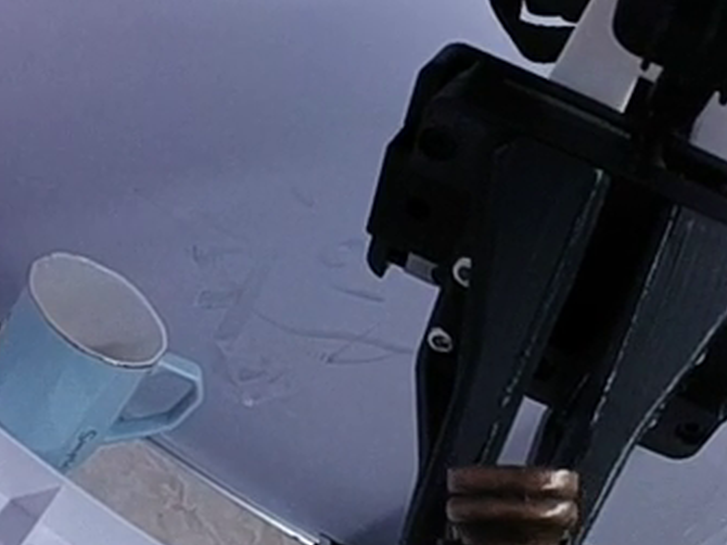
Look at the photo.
Along the camera's viewing axis, the spot at pixel column 272, row 283 is 554 mm out.
Along the camera's viewing axis, the spot at pixel column 189, row 504 is 480 mm out.
Of the spot at pixel column 708, row 289 and the spot at pixel column 24, row 322, the lower depth value goes to the spot at pixel column 708, row 289.
Given the spot at pixel column 179, row 381 and the spot at pixel column 350, row 513, the farther one from the lens is the spot at pixel column 350, row 513.
Along the camera's viewing axis, the spot at pixel column 693, row 257 is 125 mm out.
distance from the spot at pixel column 693, row 257 to the spot at pixel column 272, row 283 is roughly 447 mm
